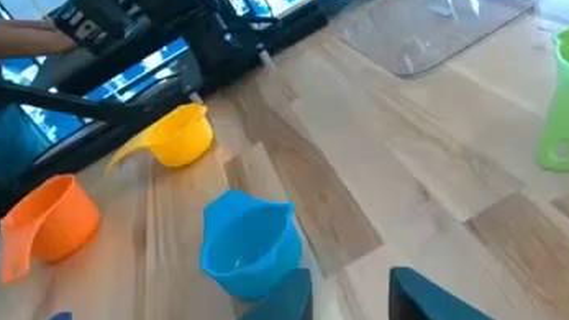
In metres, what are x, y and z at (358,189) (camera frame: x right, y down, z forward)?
(0.054, 0.022, 0.384)

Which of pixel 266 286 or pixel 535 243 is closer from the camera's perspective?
pixel 535 243

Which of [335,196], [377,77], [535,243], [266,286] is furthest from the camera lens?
[377,77]

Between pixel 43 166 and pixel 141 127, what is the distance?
0.165 metres

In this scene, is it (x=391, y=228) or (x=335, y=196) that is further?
(x=335, y=196)

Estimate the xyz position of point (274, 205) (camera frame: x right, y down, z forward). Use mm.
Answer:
(-6, 31, 357)

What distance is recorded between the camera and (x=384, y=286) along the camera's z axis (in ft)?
0.970

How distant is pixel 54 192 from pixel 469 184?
435 mm

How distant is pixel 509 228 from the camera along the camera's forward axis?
28.6 cm

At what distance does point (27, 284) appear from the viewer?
0.527 metres

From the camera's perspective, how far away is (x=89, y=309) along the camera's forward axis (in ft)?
1.418

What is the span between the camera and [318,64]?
62.2 cm

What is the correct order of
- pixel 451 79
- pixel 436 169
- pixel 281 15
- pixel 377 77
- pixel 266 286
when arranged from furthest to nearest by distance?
1. pixel 281 15
2. pixel 377 77
3. pixel 451 79
4. pixel 436 169
5. pixel 266 286

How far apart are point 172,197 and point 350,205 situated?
0.712 feet

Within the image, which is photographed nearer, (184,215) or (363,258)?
(363,258)

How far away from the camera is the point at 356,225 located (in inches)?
13.86

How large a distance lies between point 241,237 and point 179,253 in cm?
9.4

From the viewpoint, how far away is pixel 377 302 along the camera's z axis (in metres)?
0.289

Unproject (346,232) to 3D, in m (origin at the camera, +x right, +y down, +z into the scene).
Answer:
(0.042, 0.048, 0.352)

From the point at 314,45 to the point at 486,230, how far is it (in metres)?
0.442

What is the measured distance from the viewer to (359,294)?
300mm

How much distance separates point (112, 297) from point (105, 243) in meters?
0.098

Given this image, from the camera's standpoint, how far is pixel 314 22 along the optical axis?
0.735 m
